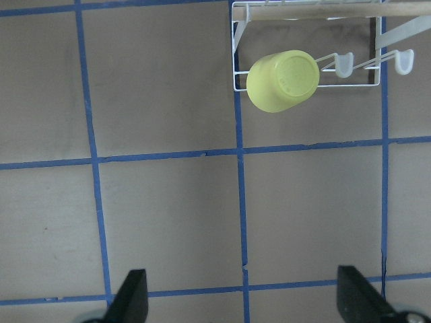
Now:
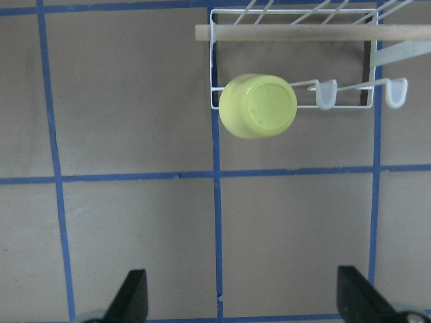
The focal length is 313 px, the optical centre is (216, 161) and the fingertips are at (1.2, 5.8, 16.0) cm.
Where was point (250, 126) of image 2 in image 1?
[279, 93]
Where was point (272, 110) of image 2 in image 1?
[298, 79]
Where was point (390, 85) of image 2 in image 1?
[399, 54]
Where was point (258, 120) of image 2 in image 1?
[286, 88]
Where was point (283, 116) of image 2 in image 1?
[308, 84]
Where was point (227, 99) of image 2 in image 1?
[256, 74]
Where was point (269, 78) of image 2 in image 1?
[294, 52]
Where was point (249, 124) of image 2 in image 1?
[278, 91]
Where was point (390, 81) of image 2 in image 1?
[398, 51]
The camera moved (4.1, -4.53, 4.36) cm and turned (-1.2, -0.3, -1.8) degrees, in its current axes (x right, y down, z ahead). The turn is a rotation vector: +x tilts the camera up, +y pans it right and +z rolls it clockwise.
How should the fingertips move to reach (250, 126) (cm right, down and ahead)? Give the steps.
In image 1: (279, 93)
Lens distortion: small
Corrected for the turn = (279, 93) rotated by (1.2, 0.3, 1.8) degrees = (283, 88)
Parallax in y = 88 − 126 = -38 px
Pixels from centre = 88 − 161 = -73 px
Depth = (focal length × move down − pixels from centre × move ahead) / parallax = (313 × (-4.53) − (-73) × 4.36) / (-38) = (-1417.89 − (-318.28)) / (-38) = -1099.61 / (-38) = 28.9 cm
Right of the camera = (x − centre x) × depth / focal length = (250 − 216) × 28.9 / 313 = 3.1 cm
Down from the camera = (y − centre y) × depth / focal length = (126 − 161) × 28.9 / 313 = -3.2 cm
Offset = (right, down, depth) − fingertips = (3.1, -3.2, 28.9) − (1.2, 5.8, 16.0) = (1.9, -9.0, 12.9) cm
If I closed now, would that point be between the fingertips? no
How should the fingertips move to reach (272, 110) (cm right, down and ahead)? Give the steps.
In image 1: (298, 79)
Lens distortion: small
Corrected for the turn = (298, 79) rotated by (1.2, 0.3, 1.8) degrees = (303, 75)
Parallax in y = 75 − 110 = -35 px
Pixels from centre = 75 − 161 = -86 px
Depth = (focal length × move down − pixels from centre × move ahead) / parallax = (313 × (-4.53) − (-86) × 4.36) / (-35) = (-1417.89 − (-374.96)) / (-35) = -1042.93 / (-35) = 29.8 cm
Right of the camera = (x − centre x) × depth / focal length = (272 − 216) × 29.8 / 313 = 5.3 cm
Down from the camera = (y − centre y) × depth / focal length = (110 − 161) × 29.8 / 313 = -4.9 cm
Offset = (right, down, depth) − fingertips = (5.3, -4.9, 29.8) − (1.2, 5.8, 16.0) = (4.1, -10.7, 13.8) cm
If I closed now, would that point be between the fingertips? no
